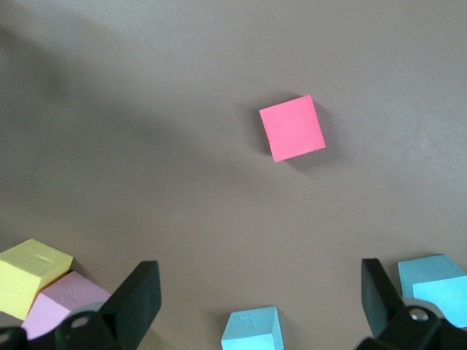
As seen by the hand camera, should the hand move up or down to line up on the blue block at x=434, y=279?
down
Under 9.3 cm from my fingertips to the pink cube at x=291, y=121?
no
If the hand keeps moving straight where it points, how far until the fingertips are level with the blue block at x=434, y=279? No need to be exact.
20 cm
How far must the arm move sideways so the gripper is aligned with the blue block at x=434, y=279? No need to be exact.
right: 18 cm
